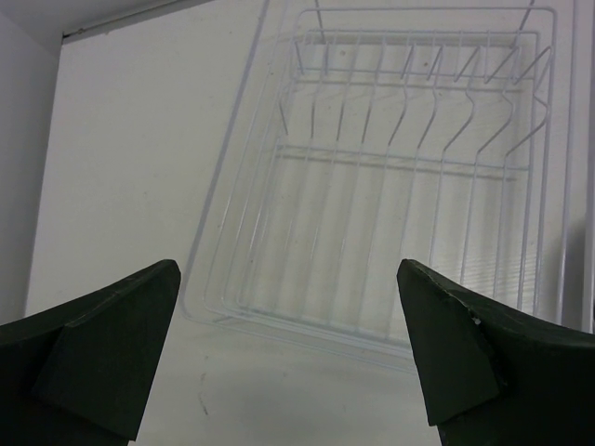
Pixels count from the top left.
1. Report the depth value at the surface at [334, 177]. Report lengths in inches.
16.9
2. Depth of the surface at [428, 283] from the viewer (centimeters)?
11.5
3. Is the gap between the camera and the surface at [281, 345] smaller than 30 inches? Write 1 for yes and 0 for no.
1
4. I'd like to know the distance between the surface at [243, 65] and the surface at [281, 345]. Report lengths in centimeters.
37.9
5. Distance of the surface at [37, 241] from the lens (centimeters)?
50.8
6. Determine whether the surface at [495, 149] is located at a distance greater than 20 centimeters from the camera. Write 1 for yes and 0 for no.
1
